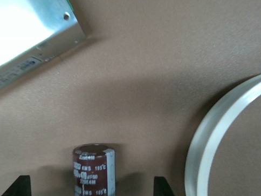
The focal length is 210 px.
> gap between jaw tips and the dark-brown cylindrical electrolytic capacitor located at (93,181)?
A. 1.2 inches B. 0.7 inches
A
